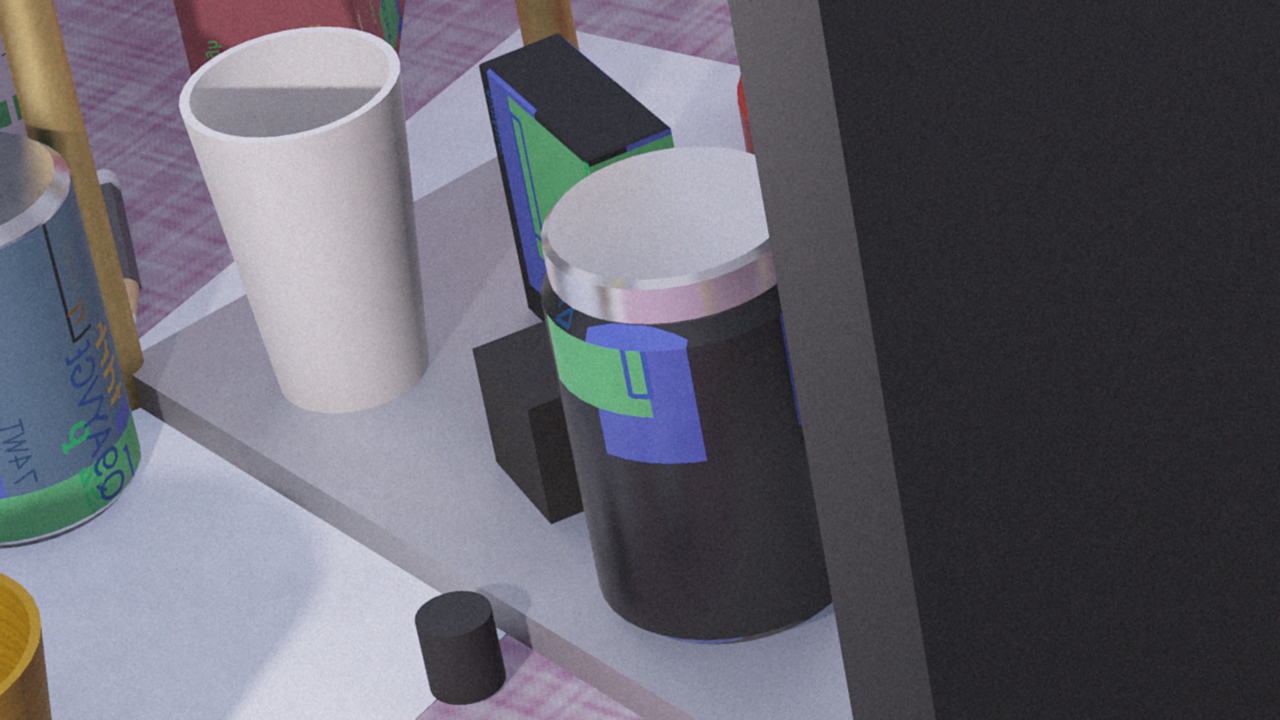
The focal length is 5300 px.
What's the camera's distance to the jar at pixel x=683, y=398? Give it in m. Answer: 1.45 m from the camera.
How far is the cap at pixel x=460, y=647 from where the picture was taken? Give it in m. Answer: Approximately 1.51 m.
Tell me the distance between the jar at pixel x=683, y=398 and the cap at pixel x=460, y=647. Give it in m. Answer: Close to 0.11 m.
